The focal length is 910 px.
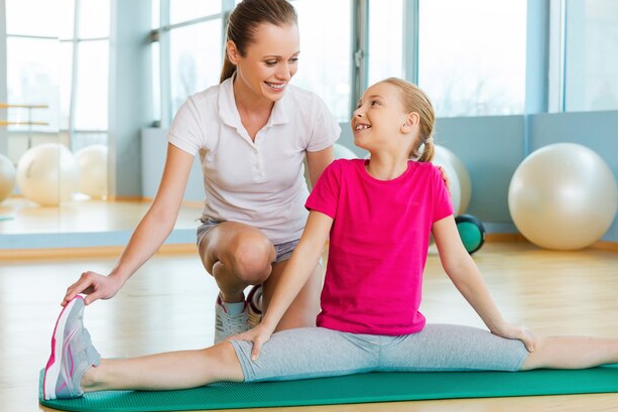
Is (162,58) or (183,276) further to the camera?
(162,58)

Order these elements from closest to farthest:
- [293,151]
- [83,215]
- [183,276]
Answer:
[293,151] < [183,276] < [83,215]

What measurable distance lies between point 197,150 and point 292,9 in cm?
41

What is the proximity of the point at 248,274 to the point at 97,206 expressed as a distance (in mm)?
3237

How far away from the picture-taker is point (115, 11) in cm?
546

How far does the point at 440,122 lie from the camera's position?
6391mm

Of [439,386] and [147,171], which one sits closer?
[439,386]

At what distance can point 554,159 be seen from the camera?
5.15 m

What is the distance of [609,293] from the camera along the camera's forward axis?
3.65 m

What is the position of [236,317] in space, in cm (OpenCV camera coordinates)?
(-19, 30, 243)

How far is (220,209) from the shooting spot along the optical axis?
7.88ft

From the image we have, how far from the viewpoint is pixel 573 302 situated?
3.40 meters

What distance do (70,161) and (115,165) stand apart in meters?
0.46

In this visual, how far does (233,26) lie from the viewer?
2209 mm

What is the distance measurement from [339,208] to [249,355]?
0.40 m

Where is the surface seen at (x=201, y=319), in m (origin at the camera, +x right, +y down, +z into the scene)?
(-0.36, 0.38, 3.03)

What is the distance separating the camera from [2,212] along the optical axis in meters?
5.10

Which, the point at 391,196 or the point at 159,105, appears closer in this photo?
the point at 391,196

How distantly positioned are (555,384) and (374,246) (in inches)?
20.0

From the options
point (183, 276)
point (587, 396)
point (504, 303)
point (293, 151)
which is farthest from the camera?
point (183, 276)

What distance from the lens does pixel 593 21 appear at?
18.5 feet

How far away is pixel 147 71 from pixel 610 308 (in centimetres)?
334

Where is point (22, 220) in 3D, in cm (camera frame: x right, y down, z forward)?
(-159, 8, 505)
